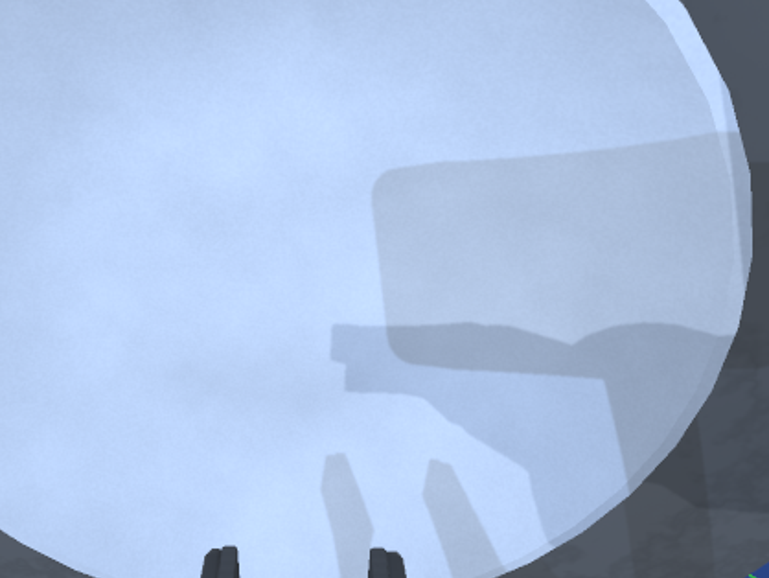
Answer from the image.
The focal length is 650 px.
hmm, point x=0, y=85... left of my hand or right?
Confirmed: left.
Say the move that gets the fingers lined up with the bowl seen at x=280, y=238. (Unit: centimetres)
0.6 cm to the left and 2.6 cm up, then it's aligned.
tell me up or down in the wrist image to point at point x=0, y=85
Up, toward point x=0, y=85.
Tell me the sideways offset of point x=471, y=245 relative to the end effector. (Unit: centimetres)
Roughly 3.8 cm to the right for point x=471, y=245.
